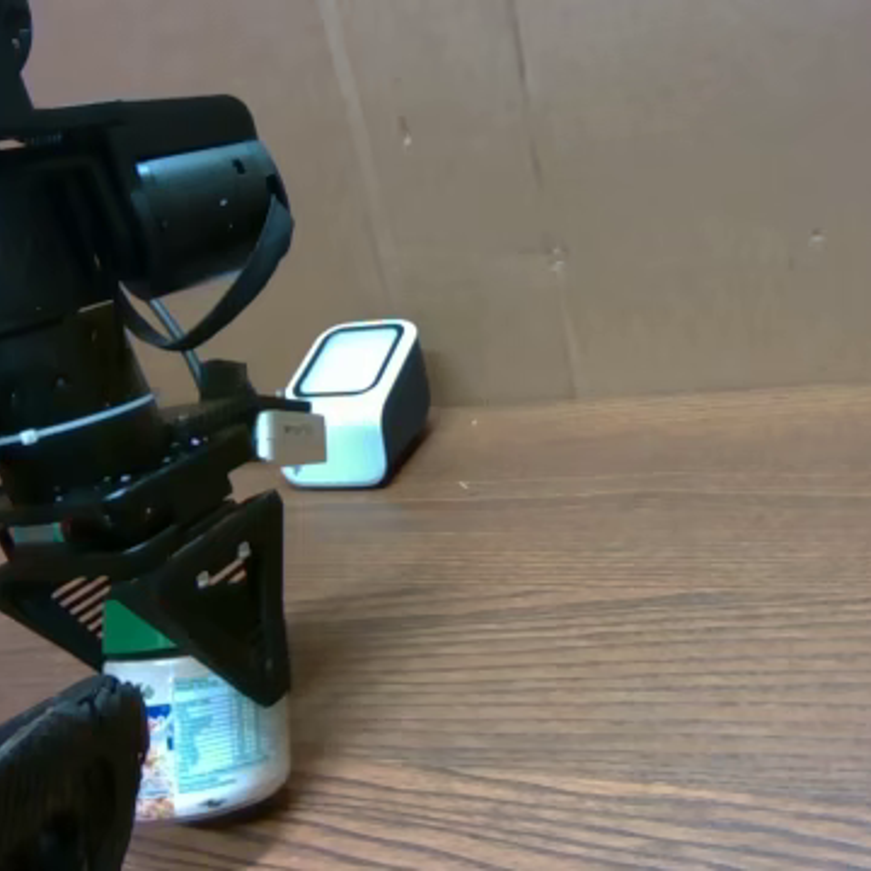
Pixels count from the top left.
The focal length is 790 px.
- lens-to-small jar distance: 28.8 centimeters
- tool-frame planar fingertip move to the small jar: left 12.5 centimeters, then down 16.0 centimeters
